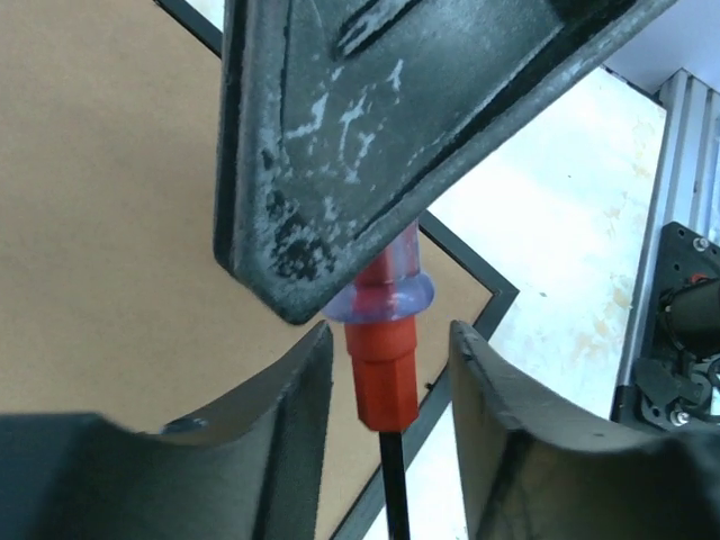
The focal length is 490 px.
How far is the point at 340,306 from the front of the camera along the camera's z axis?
0.086 metres

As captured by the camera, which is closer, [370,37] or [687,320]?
[370,37]

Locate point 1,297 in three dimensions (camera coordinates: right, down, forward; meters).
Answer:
(-0.206, 0.016, 0.291)

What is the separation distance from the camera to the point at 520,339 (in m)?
0.375

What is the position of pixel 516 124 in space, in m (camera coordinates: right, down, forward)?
(0.023, -0.021, 0.069)

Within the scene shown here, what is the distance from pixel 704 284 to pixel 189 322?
39.6 centimetres

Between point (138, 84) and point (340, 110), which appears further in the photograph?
point (138, 84)

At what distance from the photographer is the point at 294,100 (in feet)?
0.206

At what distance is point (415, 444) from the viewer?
0.324 metres

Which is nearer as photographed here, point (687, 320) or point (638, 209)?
point (687, 320)

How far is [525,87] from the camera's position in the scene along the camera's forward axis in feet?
0.226

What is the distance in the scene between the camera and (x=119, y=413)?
0.936 ft

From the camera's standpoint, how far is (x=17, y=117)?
32.8cm

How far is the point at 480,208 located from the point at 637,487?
387 mm

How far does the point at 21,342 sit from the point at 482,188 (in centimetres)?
34.0

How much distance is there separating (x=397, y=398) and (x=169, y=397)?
0.801 feet

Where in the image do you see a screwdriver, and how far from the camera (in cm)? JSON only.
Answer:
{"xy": [385, 365], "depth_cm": 8.5}

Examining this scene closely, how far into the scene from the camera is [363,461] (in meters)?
0.311
